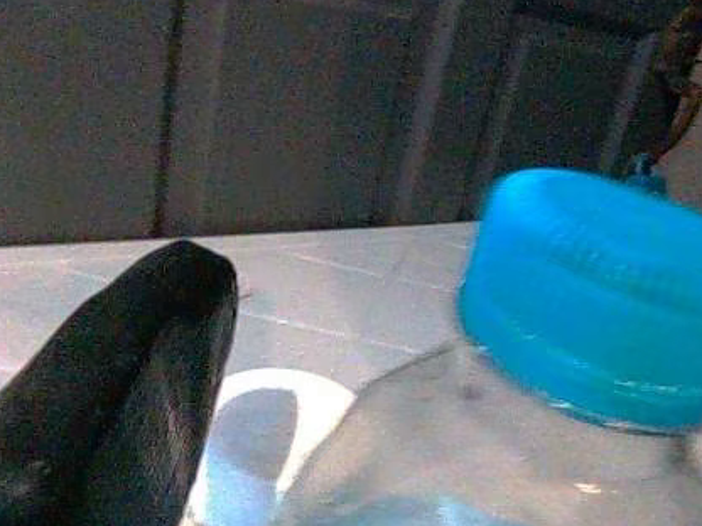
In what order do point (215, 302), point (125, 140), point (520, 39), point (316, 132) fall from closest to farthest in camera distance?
point (215, 302) < point (125, 140) < point (316, 132) < point (520, 39)

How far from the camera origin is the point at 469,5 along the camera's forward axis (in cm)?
57.1

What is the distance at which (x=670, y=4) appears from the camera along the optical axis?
0.748 m

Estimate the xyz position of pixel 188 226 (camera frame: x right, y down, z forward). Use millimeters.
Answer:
(-119, -27, 517)

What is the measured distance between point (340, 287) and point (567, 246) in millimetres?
478

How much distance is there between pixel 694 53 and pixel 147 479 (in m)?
0.926

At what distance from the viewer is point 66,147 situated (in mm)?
443

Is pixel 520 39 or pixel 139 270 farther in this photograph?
pixel 520 39

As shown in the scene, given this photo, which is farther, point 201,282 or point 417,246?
point 417,246

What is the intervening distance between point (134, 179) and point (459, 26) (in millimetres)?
298

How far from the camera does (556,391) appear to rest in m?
0.062

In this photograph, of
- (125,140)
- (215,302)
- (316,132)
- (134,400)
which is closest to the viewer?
(134,400)

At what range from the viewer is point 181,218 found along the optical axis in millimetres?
511

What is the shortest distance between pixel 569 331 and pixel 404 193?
1.853 ft

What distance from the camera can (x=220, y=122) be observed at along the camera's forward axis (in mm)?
489

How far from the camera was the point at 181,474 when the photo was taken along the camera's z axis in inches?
3.25

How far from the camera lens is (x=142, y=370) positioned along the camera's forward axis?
68 mm

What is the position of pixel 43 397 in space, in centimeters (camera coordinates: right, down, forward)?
(-2.7, 1.2, 6.4)

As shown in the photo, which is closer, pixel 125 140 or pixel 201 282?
pixel 201 282

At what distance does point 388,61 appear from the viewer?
21.55 inches

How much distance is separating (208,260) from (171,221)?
430mm

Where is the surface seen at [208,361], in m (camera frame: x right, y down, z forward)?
(-0.017, 0.012, 0.087)

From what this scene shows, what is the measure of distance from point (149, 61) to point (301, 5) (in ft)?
0.376
